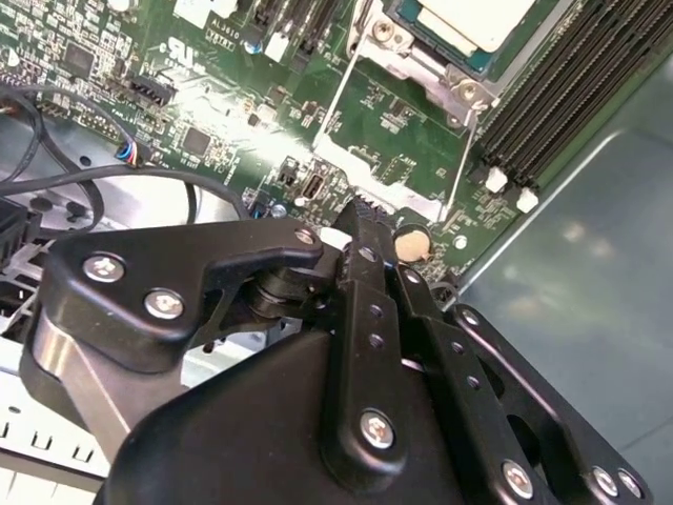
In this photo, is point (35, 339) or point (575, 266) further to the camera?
point (575, 266)

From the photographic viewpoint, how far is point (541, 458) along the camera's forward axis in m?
0.092

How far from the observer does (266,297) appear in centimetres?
10.9

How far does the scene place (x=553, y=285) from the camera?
19.1cm

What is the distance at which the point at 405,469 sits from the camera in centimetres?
6.5

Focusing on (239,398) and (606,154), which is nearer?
(239,398)

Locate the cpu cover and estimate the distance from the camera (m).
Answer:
(373, 187), 0.214 m

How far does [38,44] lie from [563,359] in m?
0.291

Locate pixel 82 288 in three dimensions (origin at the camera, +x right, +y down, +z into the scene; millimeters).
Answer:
(-39, 6, 64)

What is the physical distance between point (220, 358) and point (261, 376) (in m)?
0.103

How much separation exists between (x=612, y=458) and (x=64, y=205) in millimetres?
268

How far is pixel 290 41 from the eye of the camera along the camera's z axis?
0.543 feet

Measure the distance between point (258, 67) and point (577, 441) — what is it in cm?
17.6

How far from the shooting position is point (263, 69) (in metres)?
0.184

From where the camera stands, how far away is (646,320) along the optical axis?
0.199 metres

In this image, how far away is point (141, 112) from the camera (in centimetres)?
19.3

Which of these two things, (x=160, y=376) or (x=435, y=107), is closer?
(x=160, y=376)

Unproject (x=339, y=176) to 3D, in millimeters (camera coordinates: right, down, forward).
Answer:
(2, -38, 211)
